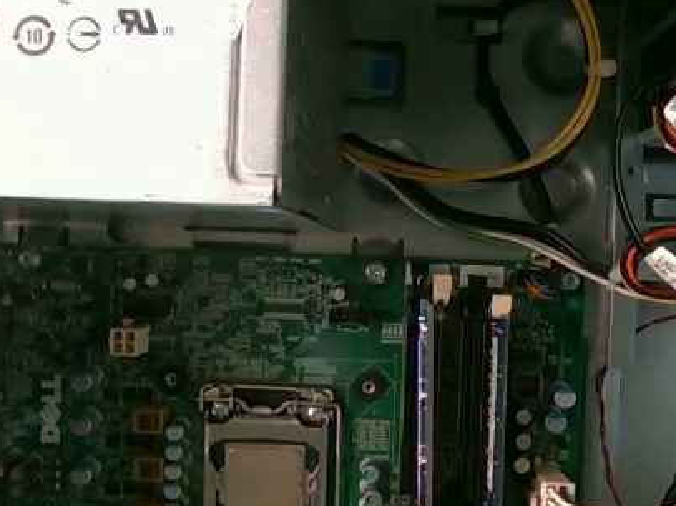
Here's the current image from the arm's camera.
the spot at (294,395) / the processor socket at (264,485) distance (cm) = 3.5
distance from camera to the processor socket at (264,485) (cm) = 24.4
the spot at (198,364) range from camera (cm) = 25.2
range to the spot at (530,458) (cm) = 23.4
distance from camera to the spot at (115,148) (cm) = 11.0
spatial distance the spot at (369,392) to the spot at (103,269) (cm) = 11.1
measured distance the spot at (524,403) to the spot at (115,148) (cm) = 17.9
